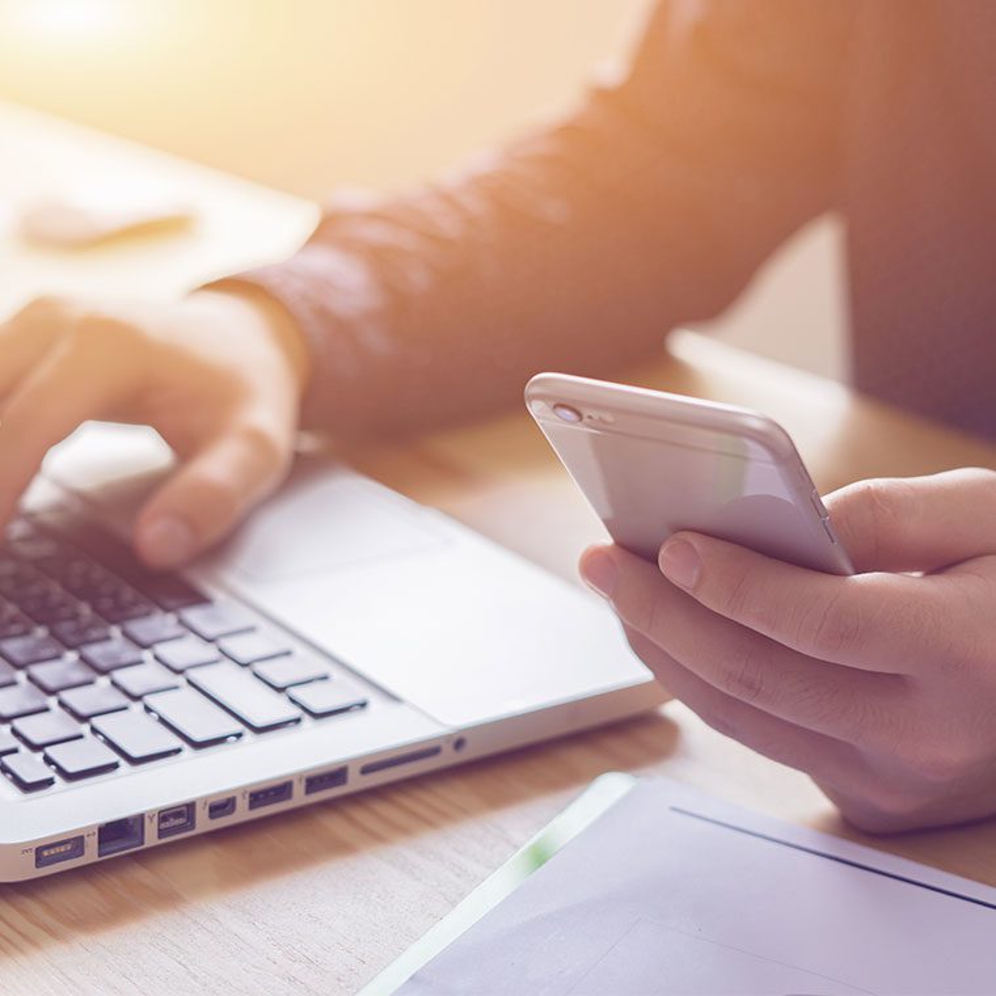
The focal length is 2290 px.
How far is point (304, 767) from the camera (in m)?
0.601
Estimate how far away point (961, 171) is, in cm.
94.0
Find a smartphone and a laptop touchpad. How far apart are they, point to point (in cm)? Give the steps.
Smartphone: pixel (686, 471), depth ~ 55.0 cm
Laptop touchpad: pixel (324, 527), depth ~ 76.0 cm
Difference across the image ~ 10.4 cm
Depth difference = 76.0 - 55.0 = 21.0 cm
Total distance = sqrt(difference across the image**2 + depth difference**2) = sqrt(10.4**2 + 21.0**2) = 23.4 cm
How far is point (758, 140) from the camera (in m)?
0.964
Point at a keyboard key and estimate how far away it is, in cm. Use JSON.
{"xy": [244, 696], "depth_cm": 62.4}
